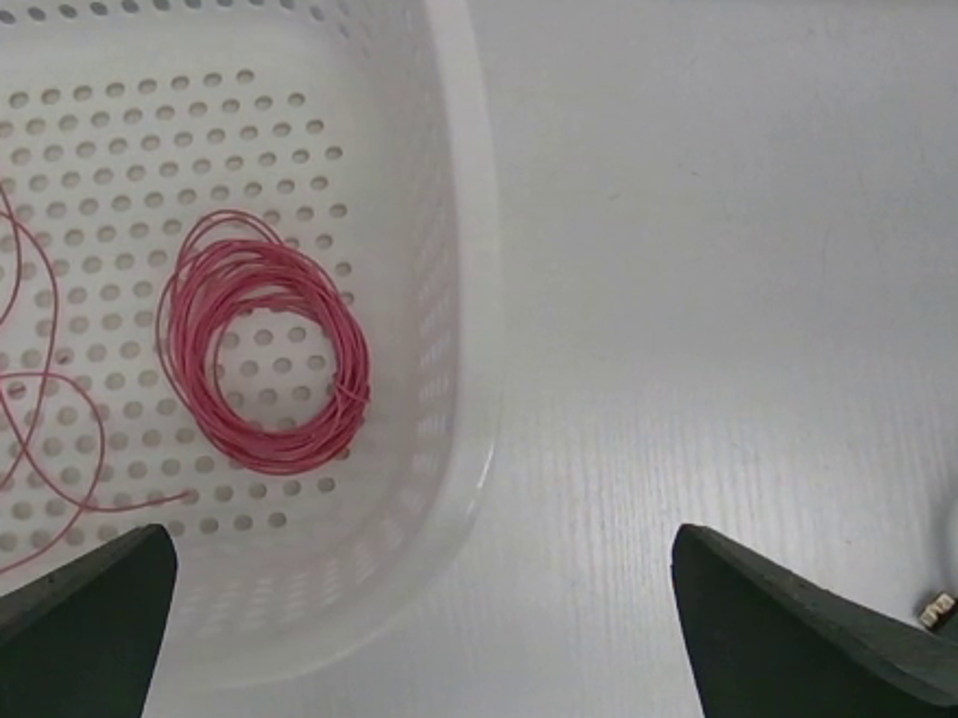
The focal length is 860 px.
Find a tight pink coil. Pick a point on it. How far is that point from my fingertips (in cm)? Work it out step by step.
Where the fingertips would meet: pixel (418, 546), depth ≈ 14.9 cm
Tight pink coil: pixel (228, 280), depth ≈ 29.3 cm
Ahead = object depth − fingertip depth = 29.3 − 14.9 = 14.4 cm
Right of the fingertips ≈ -6.7 cm
Down from the fingertips ≈ -7.4 cm
Distance = √(ahead² + right² + down²) = √(14.4² + (-6.7)² + (-7.4)²) = 17.5 cm
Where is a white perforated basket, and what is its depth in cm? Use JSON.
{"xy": [169, 64], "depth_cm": 30.8}
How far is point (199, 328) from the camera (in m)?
0.295
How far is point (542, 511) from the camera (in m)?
0.297
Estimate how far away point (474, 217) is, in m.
0.218
